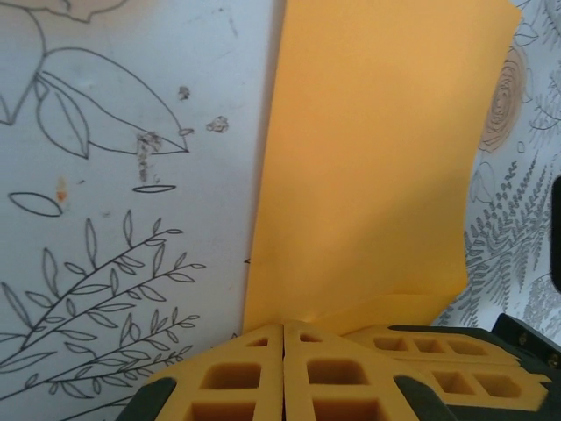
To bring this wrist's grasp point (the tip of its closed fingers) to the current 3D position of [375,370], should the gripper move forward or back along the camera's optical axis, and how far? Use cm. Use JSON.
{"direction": "back", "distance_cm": 2.4}

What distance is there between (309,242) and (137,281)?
0.044 meters

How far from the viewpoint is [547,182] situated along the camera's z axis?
186mm

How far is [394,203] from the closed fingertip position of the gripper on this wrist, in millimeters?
53

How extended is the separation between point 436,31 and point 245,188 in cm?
7.2

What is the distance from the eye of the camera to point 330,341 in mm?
80

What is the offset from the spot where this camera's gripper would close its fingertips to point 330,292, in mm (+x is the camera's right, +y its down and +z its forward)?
(14, -10, 10)

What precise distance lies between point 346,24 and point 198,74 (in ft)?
0.126

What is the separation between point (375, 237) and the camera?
10.8 centimetres

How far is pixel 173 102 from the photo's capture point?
0.209ft

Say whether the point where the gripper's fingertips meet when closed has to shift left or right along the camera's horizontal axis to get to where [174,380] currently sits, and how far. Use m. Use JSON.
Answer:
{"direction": "left", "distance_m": 0.022}

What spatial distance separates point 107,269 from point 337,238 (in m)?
0.059

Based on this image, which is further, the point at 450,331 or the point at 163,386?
the point at 450,331

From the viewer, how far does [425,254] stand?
127 millimetres

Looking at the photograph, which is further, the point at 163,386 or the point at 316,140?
the point at 316,140

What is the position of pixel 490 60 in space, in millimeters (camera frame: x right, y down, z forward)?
(73, -52, 117)

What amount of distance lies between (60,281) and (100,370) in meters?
0.022

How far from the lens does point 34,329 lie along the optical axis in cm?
6.1

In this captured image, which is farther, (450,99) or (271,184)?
(450,99)

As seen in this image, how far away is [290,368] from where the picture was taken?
0.219ft

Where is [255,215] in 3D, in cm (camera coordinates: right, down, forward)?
(-0.5, 0.1, 8.1)

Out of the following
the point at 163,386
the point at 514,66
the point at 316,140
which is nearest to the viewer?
the point at 163,386

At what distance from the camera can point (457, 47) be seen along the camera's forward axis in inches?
4.11

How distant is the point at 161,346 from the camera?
0.076 meters

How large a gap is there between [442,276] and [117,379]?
11.8 centimetres

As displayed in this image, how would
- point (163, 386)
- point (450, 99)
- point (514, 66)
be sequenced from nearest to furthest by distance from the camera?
1. point (163, 386)
2. point (450, 99)
3. point (514, 66)

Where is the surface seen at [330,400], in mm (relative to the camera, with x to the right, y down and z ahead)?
(9, 32, 58)
